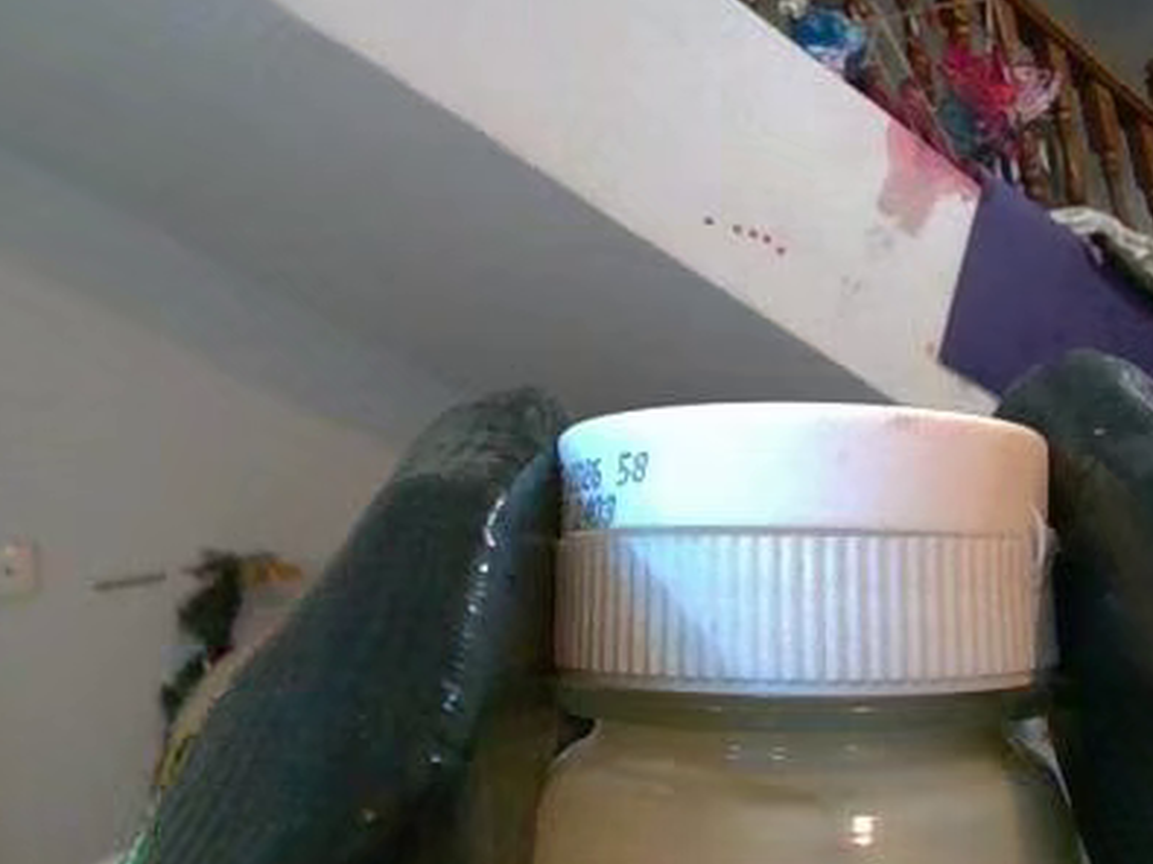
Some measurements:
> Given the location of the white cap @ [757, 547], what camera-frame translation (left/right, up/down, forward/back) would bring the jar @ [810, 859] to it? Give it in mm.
left by 3 mm, up by 19 mm, forward by 0 mm
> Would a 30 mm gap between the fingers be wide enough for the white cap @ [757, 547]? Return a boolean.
true
